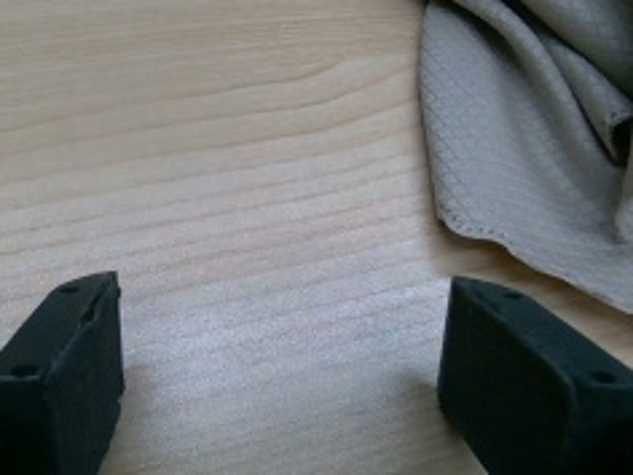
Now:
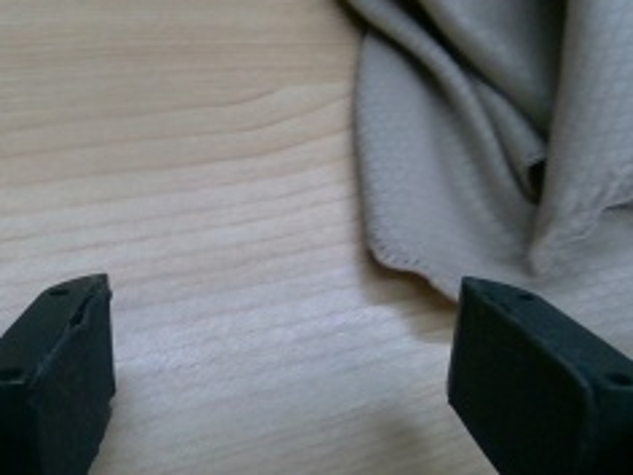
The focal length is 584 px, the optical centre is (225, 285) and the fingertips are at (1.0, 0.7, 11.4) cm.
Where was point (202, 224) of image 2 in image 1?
[266, 199]
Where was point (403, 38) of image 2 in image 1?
[470, 3]
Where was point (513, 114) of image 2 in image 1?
[593, 72]
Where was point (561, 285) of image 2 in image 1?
out of view
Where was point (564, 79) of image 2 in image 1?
out of view
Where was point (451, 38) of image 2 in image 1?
out of view
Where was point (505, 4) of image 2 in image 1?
out of view
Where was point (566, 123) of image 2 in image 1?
out of view
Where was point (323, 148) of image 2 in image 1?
[388, 120]
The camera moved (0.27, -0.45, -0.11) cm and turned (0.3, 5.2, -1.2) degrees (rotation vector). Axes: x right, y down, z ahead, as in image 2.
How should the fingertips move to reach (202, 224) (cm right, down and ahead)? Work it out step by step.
In image 1: (266, 199)
Lens distortion: small
With the camera's turn undone = (266, 199) rotated by (-0.3, -5.2, 1.2) degrees = (215, 203)
Parallax in y = 203 - 224 = -21 px
Pixels from centre = 203 - 285 = -82 px
Depth = (focal length × move down - pixels from centre × move ahead) / parallax = (584 × (-0.45) - (-82) × (-0.11)) / (-21) = (-262.8 - 9.02) / (-21) = -271.82 / (-21) = 12.9 cm
Right of the camera = (x - centre x) × depth / focal length = (202 - 225) × 12.9 / 584 = -0.5 cm
Down from the camera = (y - centre y) × depth / focal length = (224 - 285) × 12.9 / 584 = -1.3 cm
Offset = (right, down, depth) - fingertips = (-0.5, -1.3, 12.9) - (1.0, 0.7, 11.4) = (-1.5, -2.0, 1.5) cm
Would closing now pinch that exact spot? no
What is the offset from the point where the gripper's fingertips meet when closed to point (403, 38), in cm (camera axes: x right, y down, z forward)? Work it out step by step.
In image 1: (470, 3)
Lens distortion: small
With the camera's turn undone = (470, 3) rotated by (-0.3, -5.2, 1.2) degrees = (415, 20)
Parallax in y = 20 - 38 = -18 px
Pixels from centre = 20 - 285 = -265 px
Depth = (focal length × move down - pixels from centre × move ahead) / parallax = (584 × (-0.45) - (-265) × (-0.11)) / (-18) = (-262.8 - 29.15) / (-18) = -291.95 / (-18) = 16.2 cm
Right of the camera = (x - centre x) × depth / focal length = (403 - 225) × 16.2 / 584 = 4.9 cm
Down from the camera = (y - centre y) × depth / focal length = (38 - 285) × 16.2 / 584 = -6.9 cm
Offset = (right, down, depth) - fingertips = (4.9, -6.9, 16.2) - (1.0, 0.7, 11.4) = (3.9, -7.6, 4.8) cm
Would closing now pinch that exact spot? no
